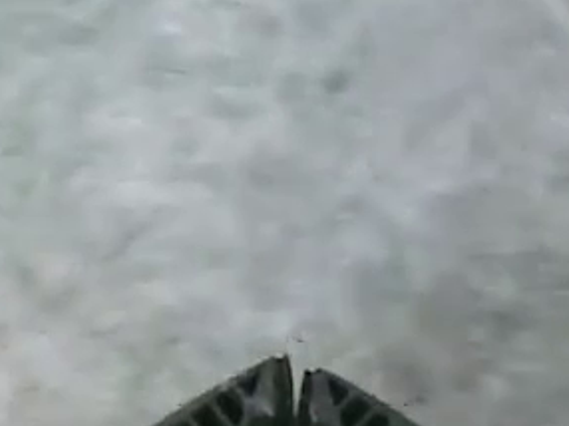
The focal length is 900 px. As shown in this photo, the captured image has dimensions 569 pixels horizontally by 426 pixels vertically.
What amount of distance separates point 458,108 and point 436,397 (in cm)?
5.5

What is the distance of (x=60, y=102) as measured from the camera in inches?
7.41

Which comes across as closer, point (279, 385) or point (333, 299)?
point (279, 385)

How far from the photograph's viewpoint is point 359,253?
16.7 centimetres

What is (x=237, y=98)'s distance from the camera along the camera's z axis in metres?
0.182

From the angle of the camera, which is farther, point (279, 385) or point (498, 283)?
point (498, 283)

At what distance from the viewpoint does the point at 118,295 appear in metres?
0.173

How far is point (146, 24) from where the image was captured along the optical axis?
0.625 ft

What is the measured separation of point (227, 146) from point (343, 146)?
2.3 centimetres

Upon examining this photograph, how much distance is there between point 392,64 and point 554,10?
3.3 cm

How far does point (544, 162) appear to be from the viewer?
6.53 inches

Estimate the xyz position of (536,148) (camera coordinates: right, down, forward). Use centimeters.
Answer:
(4.7, -1.2, 16.7)

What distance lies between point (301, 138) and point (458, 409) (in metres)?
0.060

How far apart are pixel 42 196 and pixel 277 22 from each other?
59mm

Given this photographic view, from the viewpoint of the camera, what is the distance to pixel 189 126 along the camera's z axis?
182mm

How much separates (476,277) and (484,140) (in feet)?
0.088

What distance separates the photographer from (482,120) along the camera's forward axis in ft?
0.560

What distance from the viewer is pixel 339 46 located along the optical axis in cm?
18.1

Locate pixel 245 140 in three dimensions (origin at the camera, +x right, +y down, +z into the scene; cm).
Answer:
(-0.8, -1.4, 17.8)

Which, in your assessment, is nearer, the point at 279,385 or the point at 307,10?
the point at 279,385

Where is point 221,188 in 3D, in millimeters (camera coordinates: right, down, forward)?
(-12, -5, 176)
